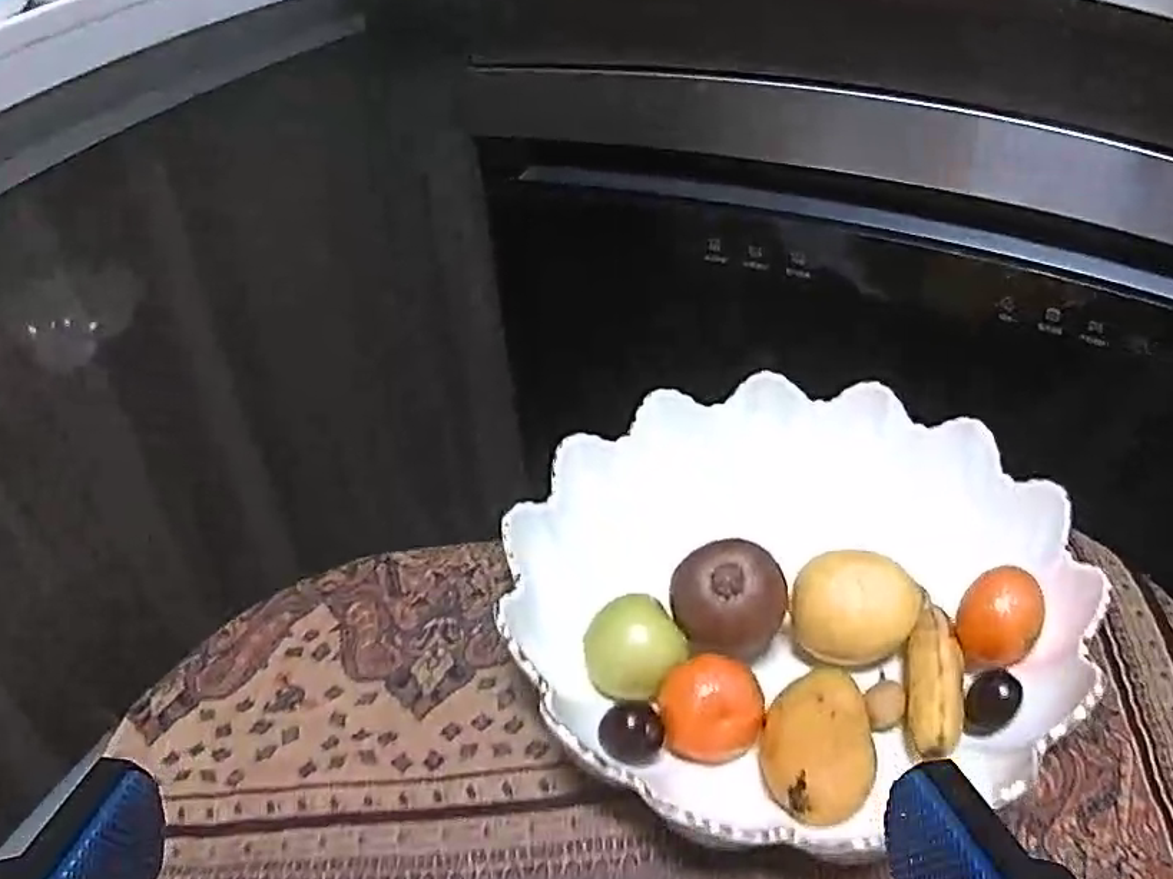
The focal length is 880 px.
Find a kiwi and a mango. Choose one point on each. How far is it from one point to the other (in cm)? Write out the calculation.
Kiwi: pixel (728, 596), depth: about 37.7 cm
Mango: pixel (819, 745), depth: about 33.7 cm
Gap across the image: about 6.6 cm
Depth gap = 37.7 - 33.7 = 4.0 cm
Distance = sqrt(gap across the image^2 + depth gap^2) = sqrt(6.6^2 + 4.0^2) = 7.7 cm
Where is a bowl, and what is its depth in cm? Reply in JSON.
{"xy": [799, 460], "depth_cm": 47.2}
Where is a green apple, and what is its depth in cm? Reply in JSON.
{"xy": [633, 646], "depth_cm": 38.4}
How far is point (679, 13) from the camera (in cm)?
44.5
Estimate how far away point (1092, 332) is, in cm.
42.8
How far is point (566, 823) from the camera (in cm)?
37.2
